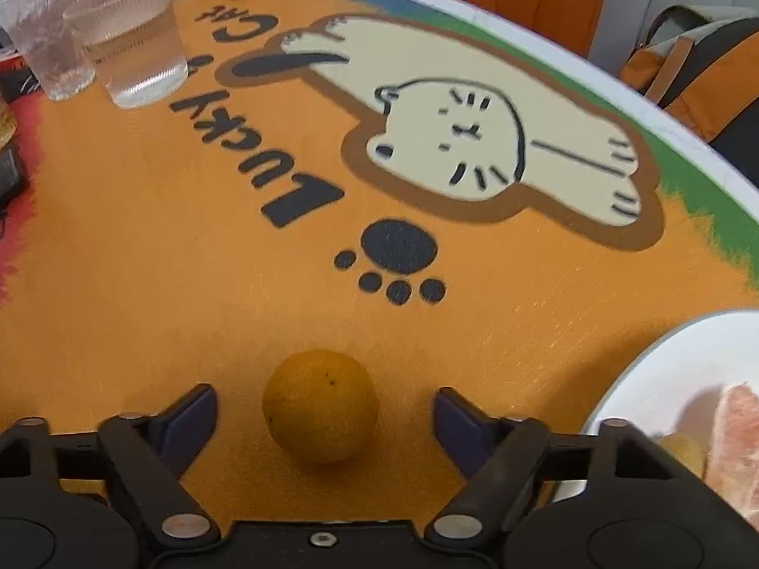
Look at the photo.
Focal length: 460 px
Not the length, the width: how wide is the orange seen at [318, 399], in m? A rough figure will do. It measures about 0.04 meters.
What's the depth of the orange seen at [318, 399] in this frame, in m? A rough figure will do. It's roughly 0.14 meters from the lens.
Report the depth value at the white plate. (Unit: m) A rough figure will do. 0.13 meters.
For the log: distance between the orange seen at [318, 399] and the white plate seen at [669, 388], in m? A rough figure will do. Best guess: 0.12 meters.
